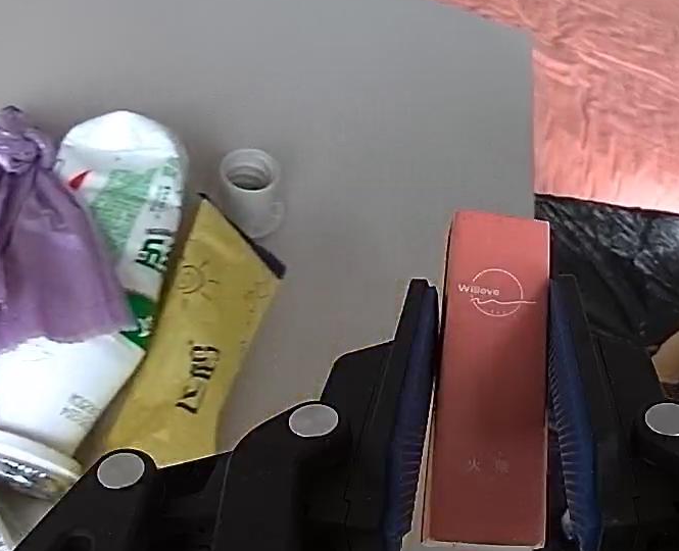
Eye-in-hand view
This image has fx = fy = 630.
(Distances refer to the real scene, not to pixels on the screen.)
Query: Distance of the spot at (534, 230) relative to the spot at (167, 35)?
Result: 11.1 inches
Query: Looking at this photo, what's the depth of the spot at (387, 177)?
Result: 11.9 inches
Query: delta depth the spot at (37, 84) vs the spot at (79, 316)?
Result: 4.5 inches
Query: Tell me the distance from the camera to the spot at (534, 230).
Result: 4.6 inches
Query: Depth to the spot at (90, 96), please.
Result: 11.4 inches
Query: depth from camera for the spot at (167, 35)
Result: 13.0 inches
